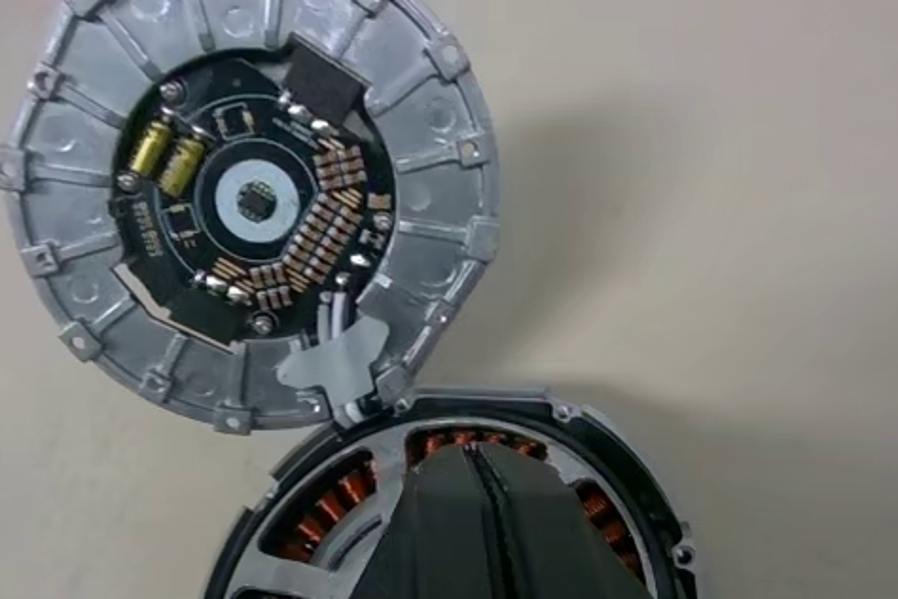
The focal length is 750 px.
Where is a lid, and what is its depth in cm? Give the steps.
Pixel: (247, 163)
Edge pixels: (28, 82), (481, 271)
Size in the image = sqrt((481 - 28)^2 + (271 - 82)^2) = 491 px
Physical size: about 8.5 cm
Depth = focal length * physical size / size in the image = 750 * 8.5 / 491 = 13.0 cm
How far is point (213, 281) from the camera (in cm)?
14.4
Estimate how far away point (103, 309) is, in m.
0.141
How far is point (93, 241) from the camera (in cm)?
13.6
